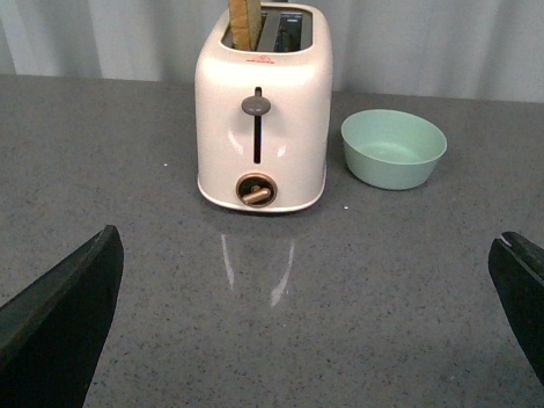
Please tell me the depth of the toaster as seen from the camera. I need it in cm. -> Its depth is about 37.5 centimetres.
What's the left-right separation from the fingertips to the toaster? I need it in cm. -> 0.7 centimetres to the left, approximately.
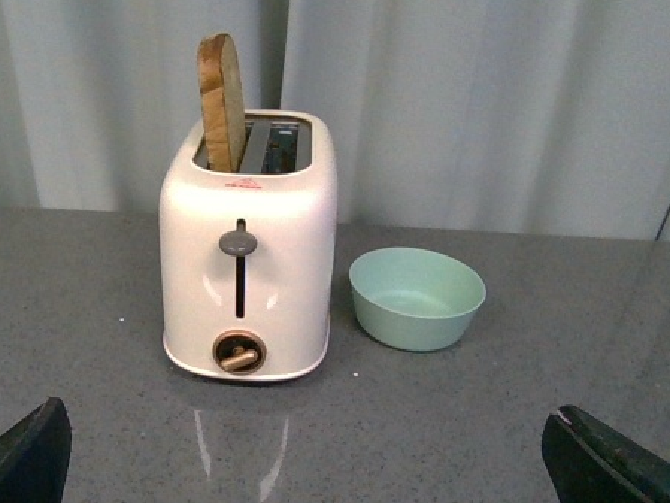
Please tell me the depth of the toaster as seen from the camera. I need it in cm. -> Its depth is about 37.2 centimetres.
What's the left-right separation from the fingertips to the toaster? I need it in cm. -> 0.9 centimetres to the left, approximately.
